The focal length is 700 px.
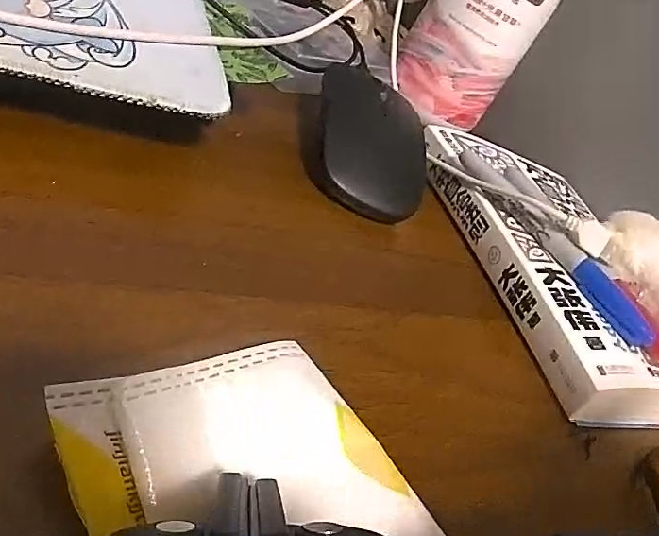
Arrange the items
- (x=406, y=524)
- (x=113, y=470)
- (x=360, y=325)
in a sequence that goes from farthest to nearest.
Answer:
(x=360, y=325) → (x=406, y=524) → (x=113, y=470)

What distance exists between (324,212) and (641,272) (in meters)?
0.16

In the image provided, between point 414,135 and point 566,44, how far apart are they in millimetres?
203

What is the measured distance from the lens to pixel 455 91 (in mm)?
433

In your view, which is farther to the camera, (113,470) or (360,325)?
(360,325)

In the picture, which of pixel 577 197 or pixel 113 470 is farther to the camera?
pixel 577 197

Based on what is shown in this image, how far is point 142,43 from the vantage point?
0.872 feet

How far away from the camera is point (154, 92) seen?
0.810 ft

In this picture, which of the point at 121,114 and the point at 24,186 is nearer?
the point at 24,186

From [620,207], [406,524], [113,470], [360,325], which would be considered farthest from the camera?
[620,207]

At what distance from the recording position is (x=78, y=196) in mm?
229

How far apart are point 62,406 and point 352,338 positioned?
116 mm

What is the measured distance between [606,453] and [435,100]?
0.25 meters

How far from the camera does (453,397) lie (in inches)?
9.98

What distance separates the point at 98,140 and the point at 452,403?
16.6cm

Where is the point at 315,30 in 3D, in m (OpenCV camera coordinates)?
(-0.005, -0.129, 0.368)

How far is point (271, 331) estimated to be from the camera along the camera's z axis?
0.748ft

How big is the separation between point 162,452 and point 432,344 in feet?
0.46

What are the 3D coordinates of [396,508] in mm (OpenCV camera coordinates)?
(18, 62, 177)

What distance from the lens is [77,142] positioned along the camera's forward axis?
251 millimetres

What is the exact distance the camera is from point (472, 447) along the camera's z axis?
0.779 ft

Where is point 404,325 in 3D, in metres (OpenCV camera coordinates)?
(0.029, 0.022, 0.270)

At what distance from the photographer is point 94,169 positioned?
0.24m
